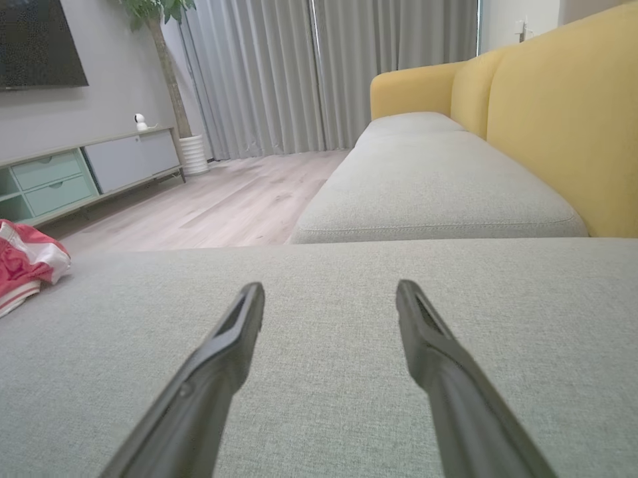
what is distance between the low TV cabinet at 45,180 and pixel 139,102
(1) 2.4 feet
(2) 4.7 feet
(2) 4.7 feet
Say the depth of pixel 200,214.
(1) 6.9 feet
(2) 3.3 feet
(1) 6.9 feet
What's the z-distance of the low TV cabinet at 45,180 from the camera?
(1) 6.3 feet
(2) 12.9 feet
(1) 6.3 feet
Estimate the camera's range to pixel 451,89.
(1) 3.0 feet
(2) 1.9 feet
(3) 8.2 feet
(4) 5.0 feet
(3) 8.2 feet
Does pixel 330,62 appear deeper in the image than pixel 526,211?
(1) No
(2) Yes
(2) Yes
